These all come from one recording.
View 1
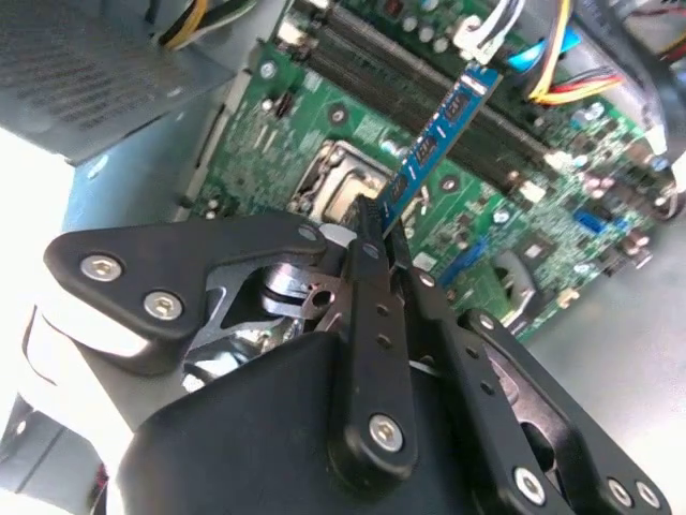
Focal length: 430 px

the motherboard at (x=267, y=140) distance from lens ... 24.2 cm
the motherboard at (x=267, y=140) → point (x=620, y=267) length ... 22.5 cm
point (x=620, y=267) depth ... 25.6 cm
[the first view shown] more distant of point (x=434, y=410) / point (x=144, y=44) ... point (x=144, y=44)
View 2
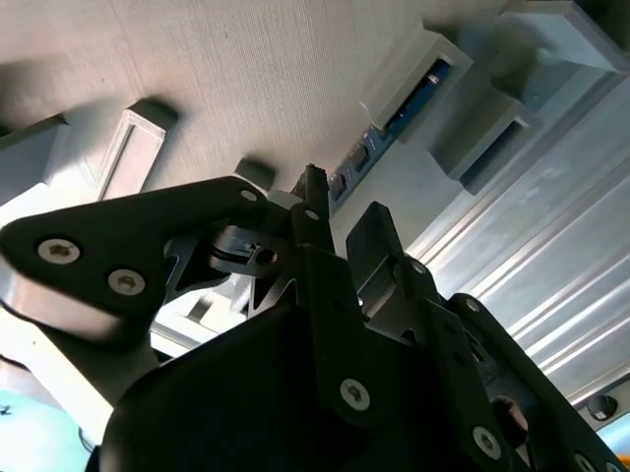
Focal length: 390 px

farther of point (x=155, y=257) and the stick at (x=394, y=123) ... the stick at (x=394, y=123)
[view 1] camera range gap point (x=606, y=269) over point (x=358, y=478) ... 19.9 cm
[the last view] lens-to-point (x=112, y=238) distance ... 8.0 cm
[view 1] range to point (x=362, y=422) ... 6.5 cm
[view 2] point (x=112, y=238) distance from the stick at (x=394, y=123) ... 10.0 cm
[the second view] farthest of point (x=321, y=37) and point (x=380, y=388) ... point (x=321, y=37)
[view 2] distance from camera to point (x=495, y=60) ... 14.8 cm
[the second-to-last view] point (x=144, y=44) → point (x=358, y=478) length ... 21.0 cm
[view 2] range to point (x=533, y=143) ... 16.9 cm
